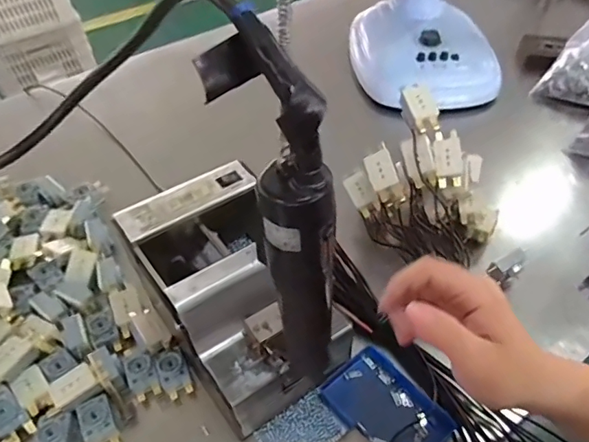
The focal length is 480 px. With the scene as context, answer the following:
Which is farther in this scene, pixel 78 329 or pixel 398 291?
pixel 78 329

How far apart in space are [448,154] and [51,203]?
475 mm

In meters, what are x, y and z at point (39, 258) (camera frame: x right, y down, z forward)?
(-0.274, 0.045, 0.557)

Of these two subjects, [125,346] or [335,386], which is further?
[125,346]

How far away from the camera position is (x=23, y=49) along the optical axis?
79.41 inches

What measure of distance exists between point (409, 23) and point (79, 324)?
2.247ft

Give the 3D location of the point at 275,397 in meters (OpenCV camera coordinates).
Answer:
(-0.015, 0.153, 0.403)

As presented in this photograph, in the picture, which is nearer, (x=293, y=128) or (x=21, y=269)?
(x=293, y=128)

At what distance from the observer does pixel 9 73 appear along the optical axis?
202.9 cm

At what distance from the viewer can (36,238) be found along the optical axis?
0.581 m

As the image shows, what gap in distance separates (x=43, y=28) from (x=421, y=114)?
6.456 feet

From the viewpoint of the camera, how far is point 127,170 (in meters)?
0.686

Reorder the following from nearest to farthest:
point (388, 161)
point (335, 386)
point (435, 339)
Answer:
point (435, 339) → point (335, 386) → point (388, 161)

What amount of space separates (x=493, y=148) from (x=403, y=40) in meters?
0.245

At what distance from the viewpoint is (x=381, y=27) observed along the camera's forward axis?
836mm

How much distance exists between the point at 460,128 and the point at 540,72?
0.157m

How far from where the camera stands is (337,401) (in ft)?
1.438

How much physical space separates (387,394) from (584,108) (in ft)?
1.953

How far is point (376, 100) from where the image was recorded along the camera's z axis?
75.9 cm

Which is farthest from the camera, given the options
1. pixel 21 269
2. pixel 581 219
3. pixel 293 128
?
pixel 581 219

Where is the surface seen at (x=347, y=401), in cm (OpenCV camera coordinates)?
(5.2, 17.2, 43.8)

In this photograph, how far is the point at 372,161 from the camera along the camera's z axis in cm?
49.9

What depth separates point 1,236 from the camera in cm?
57.9
